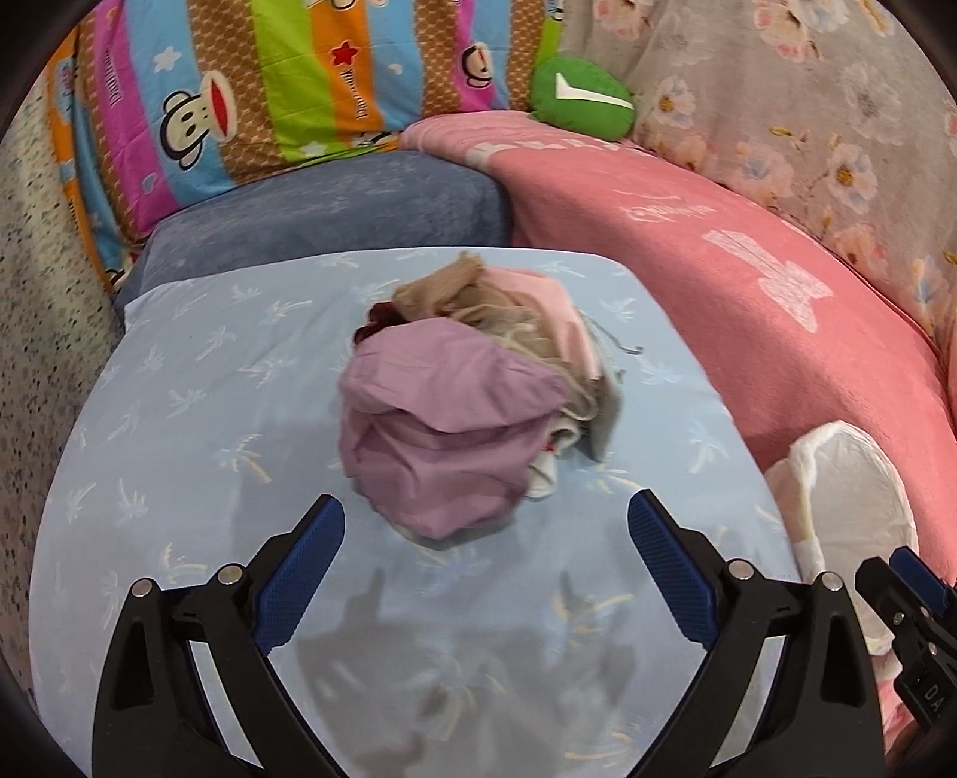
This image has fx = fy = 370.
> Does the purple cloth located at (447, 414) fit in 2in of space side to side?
No.
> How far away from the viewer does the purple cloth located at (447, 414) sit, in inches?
5.9in.
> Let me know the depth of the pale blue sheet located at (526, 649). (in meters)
0.155m.
